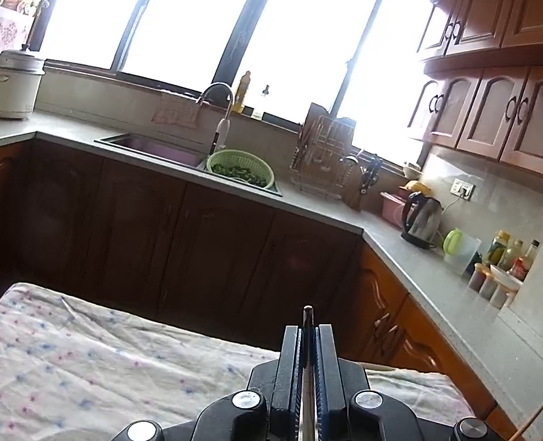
Q: When you look at this photo, can you tell me which of the two, the point at 286,293 or the point at 180,43, is positioned farther away from the camera that took it? Tell me briefly.
A: The point at 180,43 is farther.
Q: What's the depth of the point at 201,229 in this frame? No need to be exact. Tell me briefly.
A: Somewhere near 1.3 meters.
Q: From this vantage point, how far off is the point at 42,158? No need to be exact. Tell me briefly.
A: 1.1 meters or so.
Q: Depth ordering question: the point at 440,156 in front of the point at 355,235 relative to the camera?
A: no
Q: how far is it the point at 286,293 to the point at 42,158
No need to be exact. Tell me briefly.
A: The distance is about 1.2 meters.
Q: Quick check: how far is the point at 355,235 from the point at 489,76? No need to be exact. Tell me briefly.
A: About 0.9 meters, straight-line.
